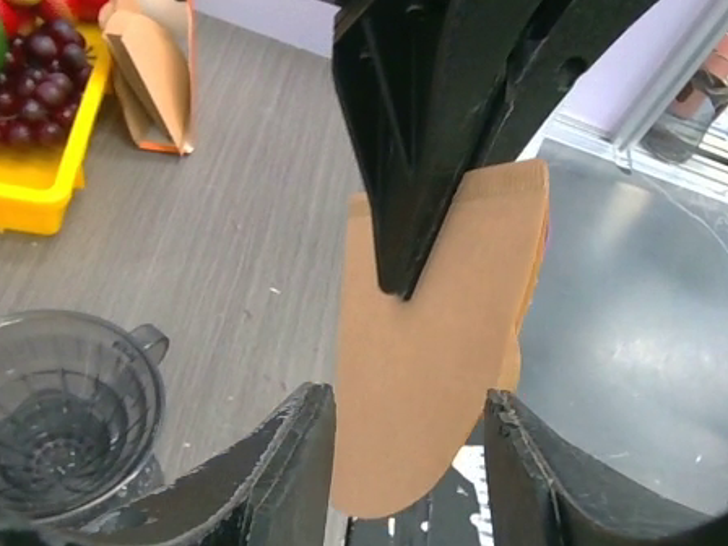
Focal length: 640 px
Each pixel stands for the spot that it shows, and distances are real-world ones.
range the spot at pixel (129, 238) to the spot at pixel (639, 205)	60.4 centimetres
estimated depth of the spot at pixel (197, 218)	60.0 centimetres
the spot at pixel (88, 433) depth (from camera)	35.2 centimetres
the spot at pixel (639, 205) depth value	80.1 centimetres
